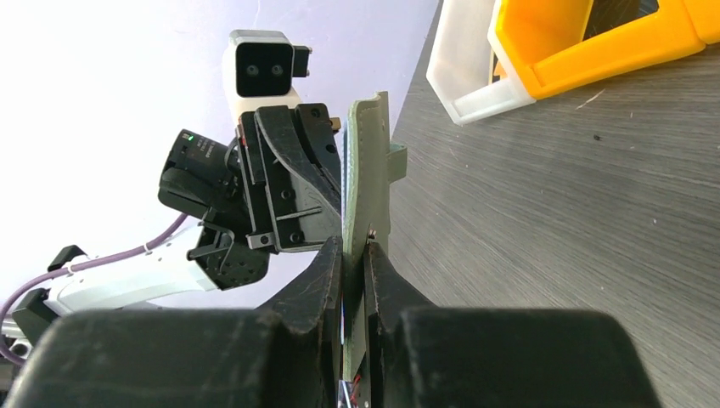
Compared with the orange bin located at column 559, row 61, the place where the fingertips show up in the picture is lower.
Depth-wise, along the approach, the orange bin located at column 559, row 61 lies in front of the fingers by 16.9cm.
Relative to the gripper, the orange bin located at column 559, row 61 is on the right.
